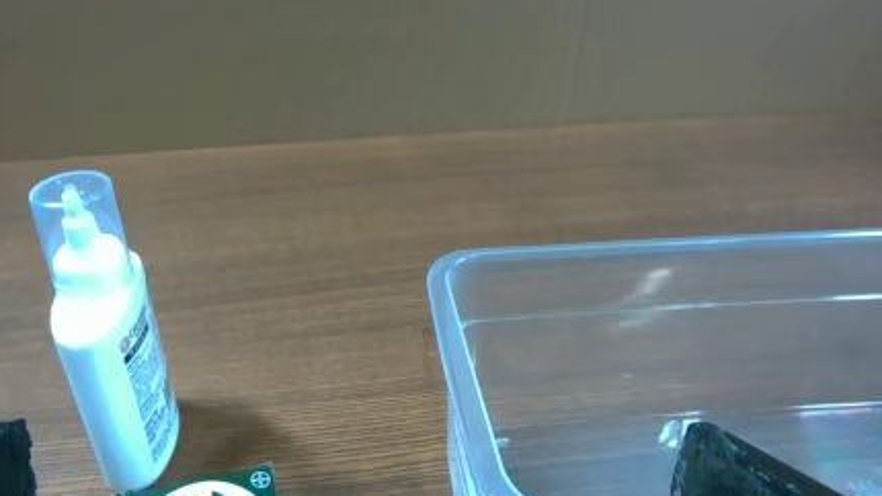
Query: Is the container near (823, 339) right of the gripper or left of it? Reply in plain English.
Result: Aligning the TCP with the container near (823, 339) requires a shift to the right.
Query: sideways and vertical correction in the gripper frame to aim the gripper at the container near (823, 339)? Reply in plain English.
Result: To center the container near (823, 339) on the tool axis, the gripper moves 0.213 m to the right and 0.110 m down.
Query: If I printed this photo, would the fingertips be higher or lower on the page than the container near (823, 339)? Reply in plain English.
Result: In the photo, the fingertips appear lower than the container near (823, 339).
